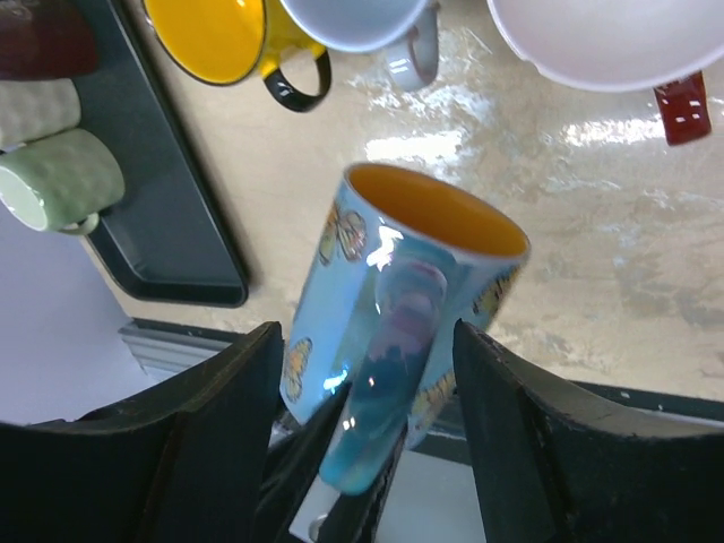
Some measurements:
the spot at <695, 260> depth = 28.8 cm
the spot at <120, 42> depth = 38.5 cm
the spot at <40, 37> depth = 36.4 cm
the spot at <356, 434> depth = 14.6 cm
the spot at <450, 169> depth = 32.4 cm
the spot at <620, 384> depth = 36.7 cm
